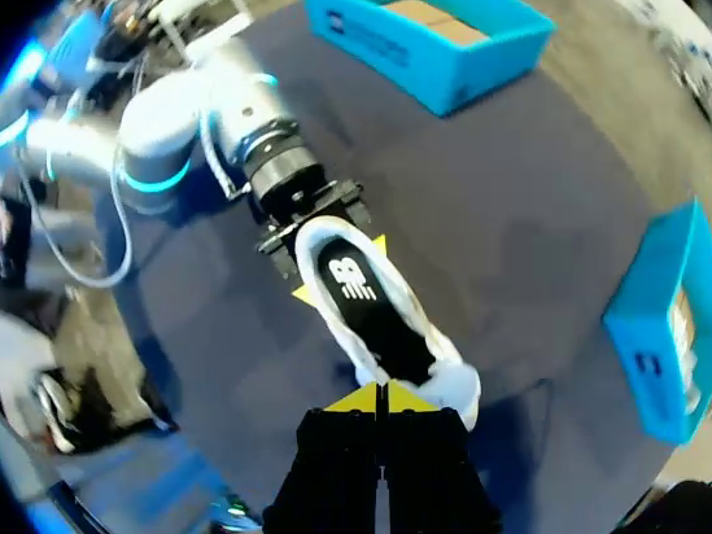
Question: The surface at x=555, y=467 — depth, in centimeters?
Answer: Estimated at 26.5 cm.

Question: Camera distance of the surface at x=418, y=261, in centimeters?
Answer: Around 33.6 cm.

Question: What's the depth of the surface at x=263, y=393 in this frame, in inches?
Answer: 12.9 in from the camera.

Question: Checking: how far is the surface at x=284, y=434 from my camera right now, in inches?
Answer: The camera is 12.4 in from the surface at x=284, y=434.

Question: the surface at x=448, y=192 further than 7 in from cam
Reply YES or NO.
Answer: YES

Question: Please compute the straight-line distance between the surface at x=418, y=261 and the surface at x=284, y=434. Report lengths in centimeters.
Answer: My estimate is 29.8 cm.

